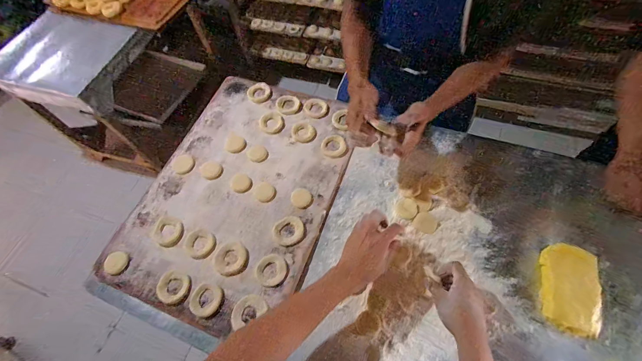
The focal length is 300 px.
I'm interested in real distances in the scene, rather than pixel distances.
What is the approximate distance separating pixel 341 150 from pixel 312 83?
1.51 metres

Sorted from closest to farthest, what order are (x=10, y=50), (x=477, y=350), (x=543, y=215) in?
(x=477, y=350), (x=543, y=215), (x=10, y=50)

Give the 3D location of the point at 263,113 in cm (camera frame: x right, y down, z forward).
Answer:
(-15.6, -18.2, 80.7)

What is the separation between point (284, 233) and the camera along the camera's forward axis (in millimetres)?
642

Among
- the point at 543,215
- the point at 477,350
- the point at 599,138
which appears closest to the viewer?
the point at 477,350

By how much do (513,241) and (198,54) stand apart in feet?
6.11

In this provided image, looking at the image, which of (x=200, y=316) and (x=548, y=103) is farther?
(x=548, y=103)

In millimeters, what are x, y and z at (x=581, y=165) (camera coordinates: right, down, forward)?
(599, -34, 687)

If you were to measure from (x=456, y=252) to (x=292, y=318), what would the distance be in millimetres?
343

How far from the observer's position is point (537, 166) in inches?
27.17

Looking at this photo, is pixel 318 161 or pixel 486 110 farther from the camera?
pixel 486 110

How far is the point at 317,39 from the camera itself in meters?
1.86

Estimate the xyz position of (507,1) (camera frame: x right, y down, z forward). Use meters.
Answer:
(0.416, -0.398, 0.668)

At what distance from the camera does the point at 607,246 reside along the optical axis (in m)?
0.57

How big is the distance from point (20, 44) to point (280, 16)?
129.0 cm

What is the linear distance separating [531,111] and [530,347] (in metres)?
0.56

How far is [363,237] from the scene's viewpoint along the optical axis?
521mm

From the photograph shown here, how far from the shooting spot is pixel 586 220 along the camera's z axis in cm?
60.7

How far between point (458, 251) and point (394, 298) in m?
0.16

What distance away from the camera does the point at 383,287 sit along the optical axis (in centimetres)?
57.5

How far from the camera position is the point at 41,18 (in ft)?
4.53

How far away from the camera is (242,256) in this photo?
0.62 meters
